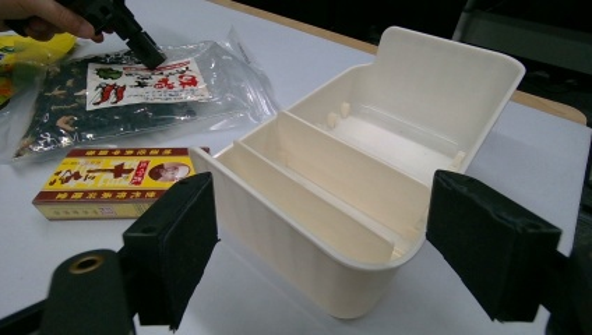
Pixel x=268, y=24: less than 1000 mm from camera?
Yes.

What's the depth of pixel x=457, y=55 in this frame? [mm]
261 mm.

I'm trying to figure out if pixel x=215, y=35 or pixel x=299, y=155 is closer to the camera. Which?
Pixel x=299, y=155.

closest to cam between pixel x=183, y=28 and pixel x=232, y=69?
Pixel x=232, y=69.

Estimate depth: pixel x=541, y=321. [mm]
192 mm.

